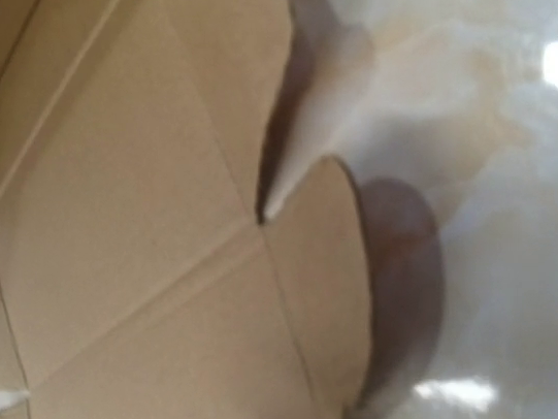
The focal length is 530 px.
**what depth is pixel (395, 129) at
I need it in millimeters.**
Approximately 99 mm

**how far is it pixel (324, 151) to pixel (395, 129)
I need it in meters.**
Approximately 0.017 m

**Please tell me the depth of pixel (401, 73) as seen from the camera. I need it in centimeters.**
Approximately 9.7 cm

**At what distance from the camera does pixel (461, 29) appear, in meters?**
Approximately 0.089 m

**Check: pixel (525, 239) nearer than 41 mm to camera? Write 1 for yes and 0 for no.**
0

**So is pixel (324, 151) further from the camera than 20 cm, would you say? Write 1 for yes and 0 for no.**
0

